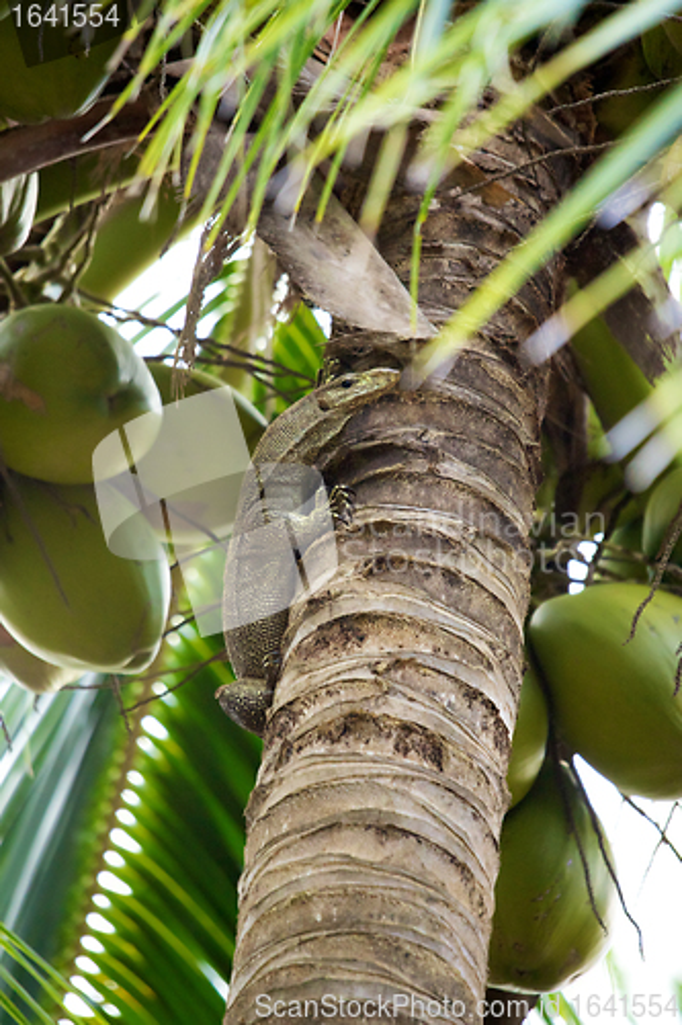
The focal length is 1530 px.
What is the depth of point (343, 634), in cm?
128.4
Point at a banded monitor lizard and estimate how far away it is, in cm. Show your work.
Location: (281, 534)
Opposite edges: (228, 714), (334, 378)
Size in pixels = √((334 − 228)² + (714 − 378)²) = 352 px
Real size ≈ 38.8 cm
Distance = focal length × real size ÷ size in pixels = 1530 × 38.8 ÷ 352 = 168.6 cm
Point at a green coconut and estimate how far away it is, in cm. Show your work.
Location: (549, 890)
Opposite edges: (539, 991), (562, 767)
Size in pixels = √((562 − 539)² + (991 − 767)²) = 225 px
Real size ≈ 25.5 cm
Distance = focal length × real size ÷ size in pixels = 1530 × 25.5 ÷ 225 = 173.4 cm
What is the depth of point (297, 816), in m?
1.206
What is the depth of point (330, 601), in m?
1.309
